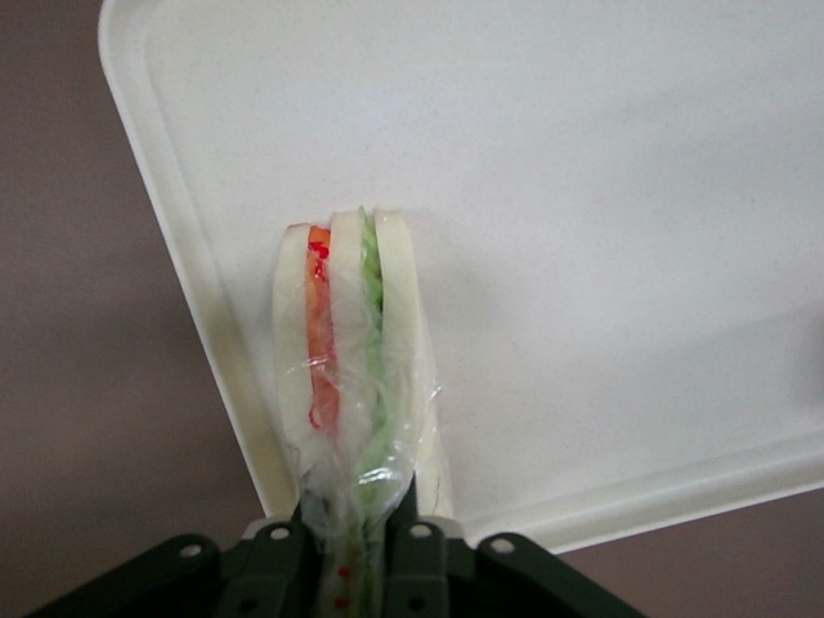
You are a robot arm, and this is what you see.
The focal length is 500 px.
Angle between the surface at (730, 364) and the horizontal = 0°
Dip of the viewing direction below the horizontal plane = 79°
